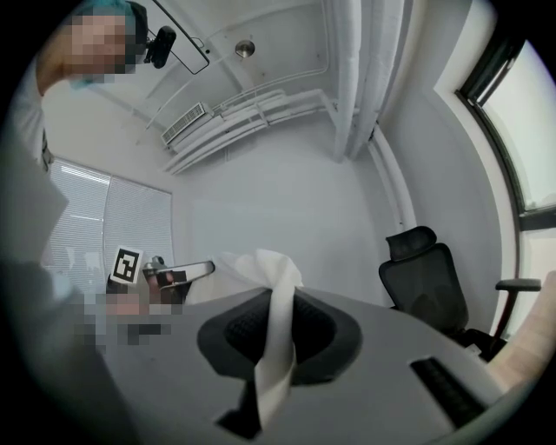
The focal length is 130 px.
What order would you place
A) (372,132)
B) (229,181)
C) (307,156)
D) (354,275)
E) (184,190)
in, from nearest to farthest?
(372,132), (354,275), (307,156), (229,181), (184,190)

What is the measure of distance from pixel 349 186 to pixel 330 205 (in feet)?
1.149

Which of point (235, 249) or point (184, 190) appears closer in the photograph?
point (235, 249)

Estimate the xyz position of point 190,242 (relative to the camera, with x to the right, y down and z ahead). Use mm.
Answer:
(-1645, 395, 2094)

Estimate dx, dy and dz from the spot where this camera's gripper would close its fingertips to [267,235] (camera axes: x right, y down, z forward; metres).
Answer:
(-0.177, 0.141, 1.601)

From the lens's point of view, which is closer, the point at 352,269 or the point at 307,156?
the point at 352,269

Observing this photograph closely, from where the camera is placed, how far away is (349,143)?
4.525ft

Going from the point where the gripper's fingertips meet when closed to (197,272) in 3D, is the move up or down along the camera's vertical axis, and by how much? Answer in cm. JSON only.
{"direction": "down", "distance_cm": 4.1}

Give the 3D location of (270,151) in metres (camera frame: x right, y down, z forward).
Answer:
(-0.162, -1.053, 1.871)

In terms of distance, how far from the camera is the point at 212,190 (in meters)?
2.091

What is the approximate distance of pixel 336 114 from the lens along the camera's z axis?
108.1 centimetres

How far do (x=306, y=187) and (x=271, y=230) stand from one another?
2.370ft

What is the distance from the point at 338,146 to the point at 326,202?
2.180 ft

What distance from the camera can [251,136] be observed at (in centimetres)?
203.3

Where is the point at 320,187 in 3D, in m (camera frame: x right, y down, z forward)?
(0.494, -0.420, 1.599)

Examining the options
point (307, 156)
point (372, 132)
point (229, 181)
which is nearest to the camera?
point (372, 132)

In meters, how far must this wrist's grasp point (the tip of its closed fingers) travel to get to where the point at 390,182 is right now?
1.434

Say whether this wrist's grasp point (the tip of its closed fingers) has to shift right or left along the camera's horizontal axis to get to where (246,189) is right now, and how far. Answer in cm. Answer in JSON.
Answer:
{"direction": "left", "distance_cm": 51.2}

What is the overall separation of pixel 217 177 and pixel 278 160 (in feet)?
3.667

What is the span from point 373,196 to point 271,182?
135.4 centimetres

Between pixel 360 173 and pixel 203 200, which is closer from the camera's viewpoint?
pixel 360 173

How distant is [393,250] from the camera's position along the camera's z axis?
616 mm

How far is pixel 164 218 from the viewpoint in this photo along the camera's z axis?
1846mm

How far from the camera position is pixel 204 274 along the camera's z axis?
211mm

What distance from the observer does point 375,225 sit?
1359 mm

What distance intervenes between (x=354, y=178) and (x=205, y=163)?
2.607 meters

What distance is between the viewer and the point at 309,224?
1.579 m
